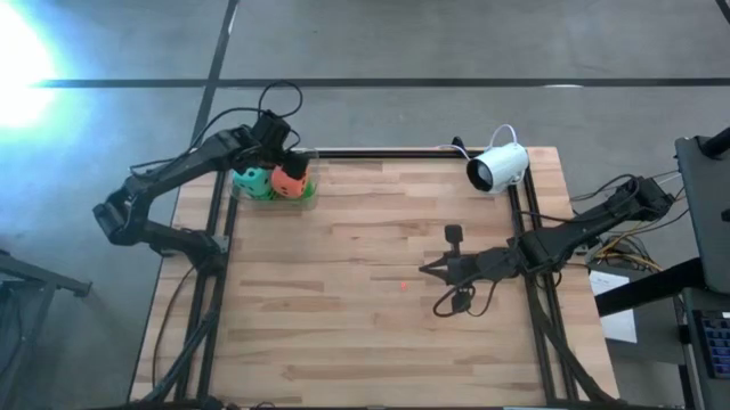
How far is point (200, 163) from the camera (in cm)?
70.9
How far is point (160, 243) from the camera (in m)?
0.79
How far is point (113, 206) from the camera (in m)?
0.68
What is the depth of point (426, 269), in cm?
83.3
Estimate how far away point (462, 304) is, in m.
0.76
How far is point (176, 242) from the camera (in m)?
0.82
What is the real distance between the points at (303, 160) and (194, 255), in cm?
35.8
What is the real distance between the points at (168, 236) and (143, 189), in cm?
16.8
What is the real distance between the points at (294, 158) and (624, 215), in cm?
70.5
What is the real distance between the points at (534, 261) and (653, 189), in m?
0.27
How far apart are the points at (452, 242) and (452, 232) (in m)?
0.02
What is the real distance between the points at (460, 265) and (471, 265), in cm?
4.1
